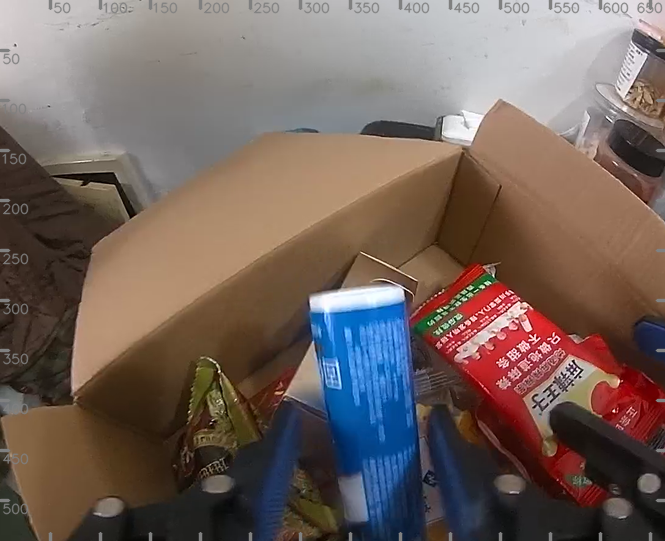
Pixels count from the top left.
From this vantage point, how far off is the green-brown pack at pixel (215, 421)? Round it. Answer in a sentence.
Looking through the camera, the green-brown pack at pixel (215, 421) is about 6 in away.
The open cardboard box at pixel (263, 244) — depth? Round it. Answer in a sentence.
Along the camera's viewing axis, the open cardboard box at pixel (263, 244) is 7 in out.
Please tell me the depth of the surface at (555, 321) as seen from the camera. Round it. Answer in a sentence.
In this image, the depth of the surface at (555, 321) is roughly 8 in.
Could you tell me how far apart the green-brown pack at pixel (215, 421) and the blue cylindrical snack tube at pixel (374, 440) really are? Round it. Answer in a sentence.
The actual distance between the green-brown pack at pixel (215, 421) and the blue cylindrical snack tube at pixel (374, 440) is close to 3 in.
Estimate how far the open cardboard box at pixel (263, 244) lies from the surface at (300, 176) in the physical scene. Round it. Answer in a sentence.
The Euclidean distance from the surface at (300, 176) to the open cardboard box at pixel (263, 244) measures 3 in.
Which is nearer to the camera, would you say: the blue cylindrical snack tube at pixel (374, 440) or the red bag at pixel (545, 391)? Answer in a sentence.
When the blue cylindrical snack tube at pixel (374, 440) and the red bag at pixel (545, 391) are compared by distance to the camera, the closer is the blue cylindrical snack tube.
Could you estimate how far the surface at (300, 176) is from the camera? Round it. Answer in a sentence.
The depth at the surface at (300, 176) is 9 in.
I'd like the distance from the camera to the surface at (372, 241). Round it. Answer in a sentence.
Along the camera's viewing axis, the surface at (372, 241) is 8 in out.
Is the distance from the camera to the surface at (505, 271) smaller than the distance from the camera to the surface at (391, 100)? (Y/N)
Y
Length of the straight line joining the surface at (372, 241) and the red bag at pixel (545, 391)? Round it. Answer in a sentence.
Going straight from the surface at (372, 241) to the red bag at pixel (545, 391) covers 5 in.
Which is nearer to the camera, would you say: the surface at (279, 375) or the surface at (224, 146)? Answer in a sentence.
Between the surface at (279, 375) and the surface at (224, 146), the one closer to the camera is the surface at (279, 375).
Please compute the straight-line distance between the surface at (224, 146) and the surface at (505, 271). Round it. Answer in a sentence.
Between the surface at (224, 146) and the surface at (505, 271), the distance is 18 in.
